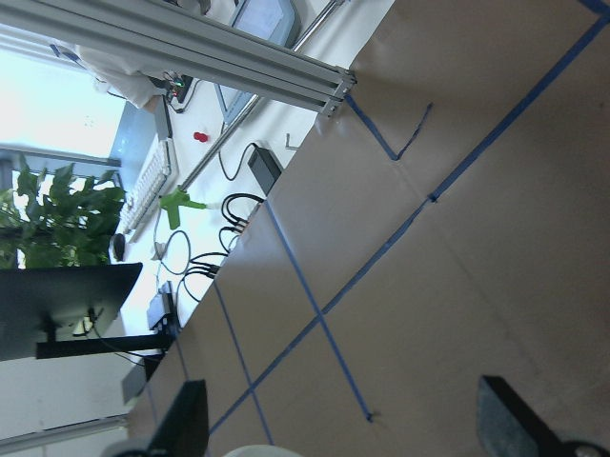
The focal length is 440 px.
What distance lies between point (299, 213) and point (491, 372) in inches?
14.29

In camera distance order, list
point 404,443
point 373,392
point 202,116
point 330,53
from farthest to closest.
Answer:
point 202,116
point 330,53
point 373,392
point 404,443

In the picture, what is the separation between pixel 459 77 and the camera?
49.1 centimetres

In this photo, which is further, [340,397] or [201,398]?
[340,397]

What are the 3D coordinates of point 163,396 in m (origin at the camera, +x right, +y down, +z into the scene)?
(-0.357, 0.418, 1.101)

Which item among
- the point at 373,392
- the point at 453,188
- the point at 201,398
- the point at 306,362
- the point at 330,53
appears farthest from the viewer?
the point at 330,53

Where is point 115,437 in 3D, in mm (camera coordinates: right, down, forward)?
(-560, 613, 1293)

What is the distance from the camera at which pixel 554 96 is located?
412 mm

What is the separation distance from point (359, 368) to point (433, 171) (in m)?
0.27

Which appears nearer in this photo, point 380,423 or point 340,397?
point 380,423

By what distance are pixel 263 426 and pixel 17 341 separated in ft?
2.38

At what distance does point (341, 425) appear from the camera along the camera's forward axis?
611 mm

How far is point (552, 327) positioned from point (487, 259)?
0.09m

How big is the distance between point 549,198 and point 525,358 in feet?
0.50

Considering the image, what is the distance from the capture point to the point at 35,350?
106.8 centimetres

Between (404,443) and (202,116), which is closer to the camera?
(404,443)

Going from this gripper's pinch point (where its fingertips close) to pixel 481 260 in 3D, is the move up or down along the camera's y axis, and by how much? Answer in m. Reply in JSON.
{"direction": "up", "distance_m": 0.024}

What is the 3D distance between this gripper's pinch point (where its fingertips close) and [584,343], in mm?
323

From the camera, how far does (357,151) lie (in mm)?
606

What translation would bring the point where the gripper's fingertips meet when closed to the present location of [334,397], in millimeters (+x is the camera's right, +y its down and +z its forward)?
(26, 181, 465)

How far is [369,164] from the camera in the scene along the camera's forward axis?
1.935 ft

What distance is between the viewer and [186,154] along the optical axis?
1.21 metres

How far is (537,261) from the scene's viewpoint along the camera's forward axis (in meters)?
0.42

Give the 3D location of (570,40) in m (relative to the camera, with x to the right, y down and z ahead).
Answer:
(0.241, -0.173, 0.404)

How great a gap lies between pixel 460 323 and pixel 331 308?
20.8 cm

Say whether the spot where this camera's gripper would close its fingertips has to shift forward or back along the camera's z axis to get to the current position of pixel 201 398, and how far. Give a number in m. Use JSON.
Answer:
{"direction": "back", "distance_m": 0.023}

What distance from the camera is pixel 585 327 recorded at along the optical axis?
0.38 m
